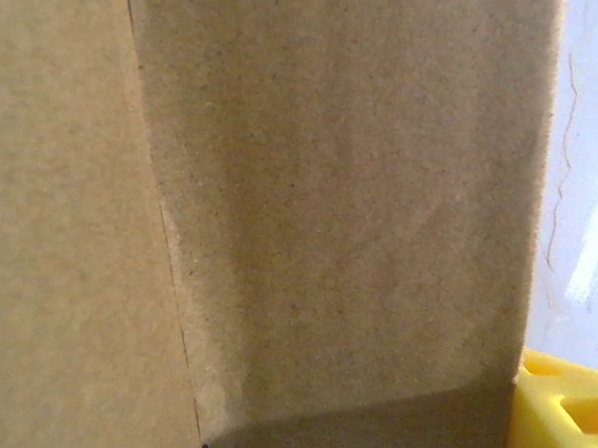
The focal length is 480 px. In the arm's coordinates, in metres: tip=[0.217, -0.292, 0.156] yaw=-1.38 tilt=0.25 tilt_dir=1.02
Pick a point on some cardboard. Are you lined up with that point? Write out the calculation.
Cardboard: pixel (343, 61)
Going straight down, the gripper lands at: (350, 370)
Gap right in the image ≈ 0.005 m
Gap up in the image ≈ 0.058 m
Image right, in the arm's axes = (cos(yaw), sin(yaw)) = (cos(-1.38), sin(-1.38)) = (0.190, -0.982)
Image up, in the arm's axes = (-sin(yaw), cos(yaw)) = (0.982, 0.190)
Move = gap right × image right + gap up × image up = 0.005 × (0.190, -0.982) + 0.058 × (0.982, 0.190) = (0.058, 0.006) m
Target = tip + move = (0.217, -0.292) + (0.058, 0.006) = (0.275, -0.286) m
Distance to move = √(0.058² + 0.006²) = 0.058 m
Lined up (within 0.02 m)? 0.058 ≥ 0.02, so no
